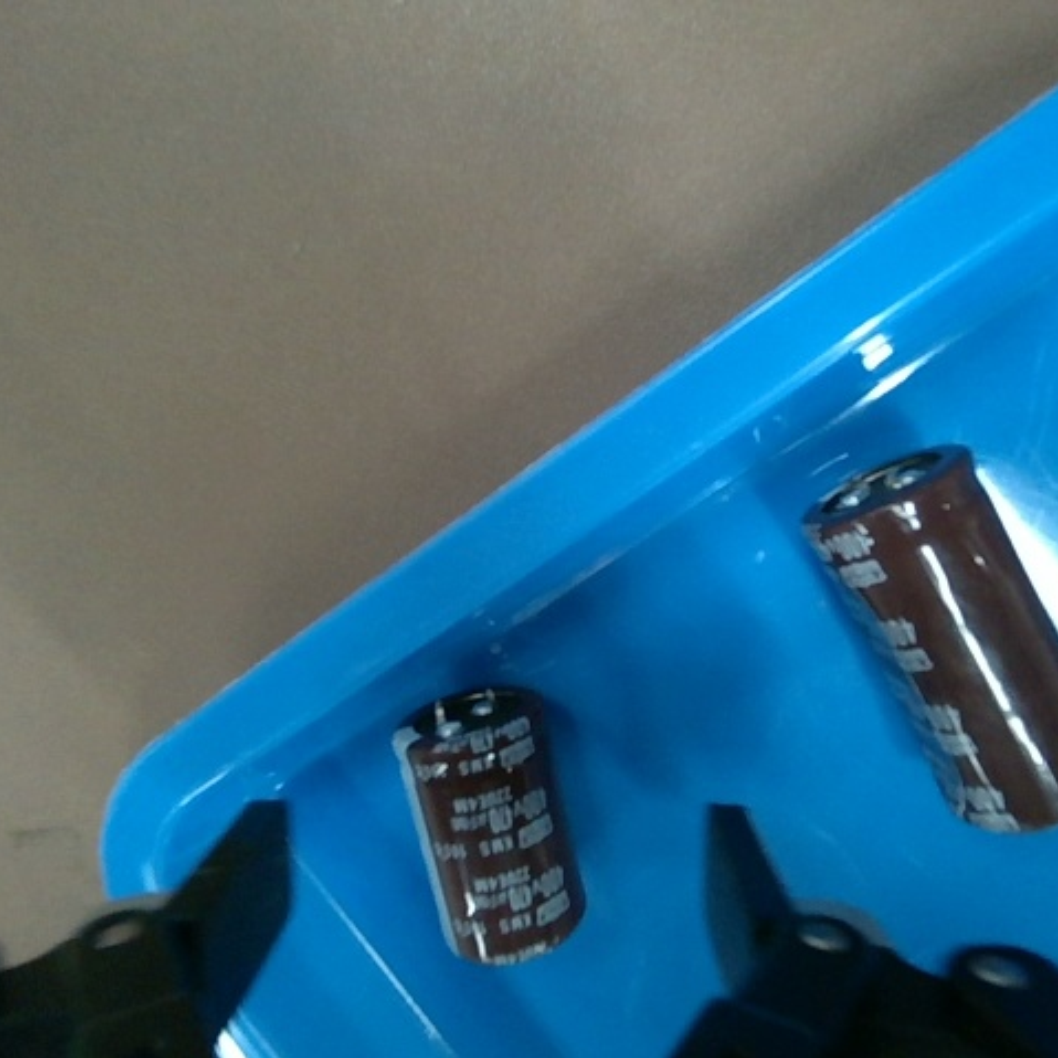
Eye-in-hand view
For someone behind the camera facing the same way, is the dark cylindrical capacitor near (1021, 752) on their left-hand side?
no
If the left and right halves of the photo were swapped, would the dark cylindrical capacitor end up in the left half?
yes
